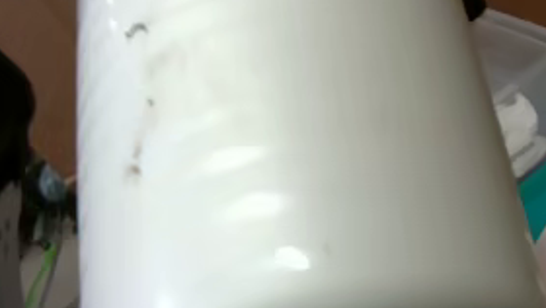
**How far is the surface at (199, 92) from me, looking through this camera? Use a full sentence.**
The photo places the surface at (199, 92) at a depth of 3.4 inches.

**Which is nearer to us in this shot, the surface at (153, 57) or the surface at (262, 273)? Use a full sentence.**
Comparing how far the surface at (153, 57) and the surface at (262, 273) are from the camera, the nearer is the surface at (262, 273).

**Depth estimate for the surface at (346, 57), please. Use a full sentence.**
From where the picture was taken, the surface at (346, 57) is about 3.3 inches away.

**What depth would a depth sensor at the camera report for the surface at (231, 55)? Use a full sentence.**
The photo places the surface at (231, 55) at a depth of 3.4 inches.

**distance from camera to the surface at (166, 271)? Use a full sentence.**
The surface at (166, 271) is at a depth of 3.0 inches.

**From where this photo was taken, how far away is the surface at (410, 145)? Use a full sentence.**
The estimated depth of the surface at (410, 145) from the camera is 3.1 inches.

